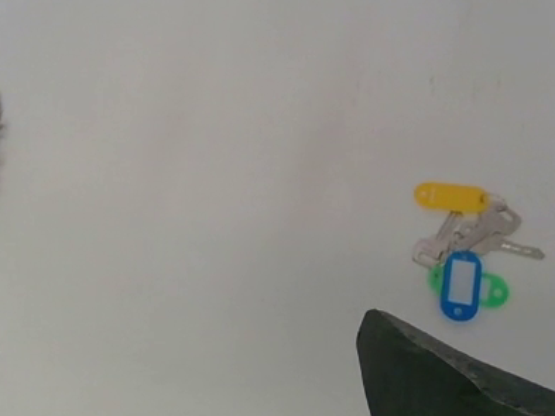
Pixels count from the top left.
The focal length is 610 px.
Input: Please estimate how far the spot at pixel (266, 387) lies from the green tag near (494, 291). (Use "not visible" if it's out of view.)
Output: 15.8 cm.
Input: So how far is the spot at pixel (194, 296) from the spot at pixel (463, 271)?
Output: 17.6 cm.
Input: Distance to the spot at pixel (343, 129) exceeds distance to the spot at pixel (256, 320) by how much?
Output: 8.8 cm.
